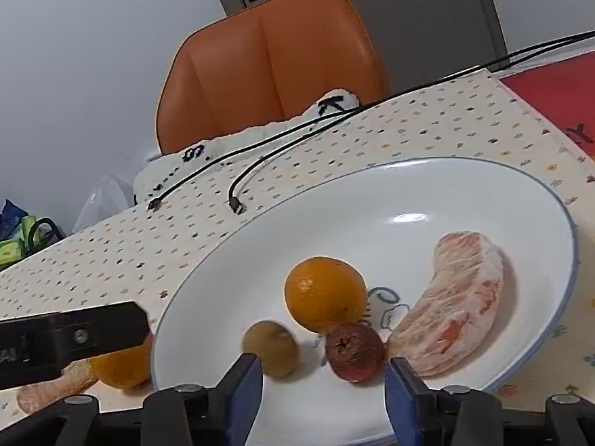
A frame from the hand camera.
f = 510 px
<question>I need to know which is nearer the camera, the brownish-green fruit at (267,341) or the white plate.</question>
<answer>The brownish-green fruit.</answer>
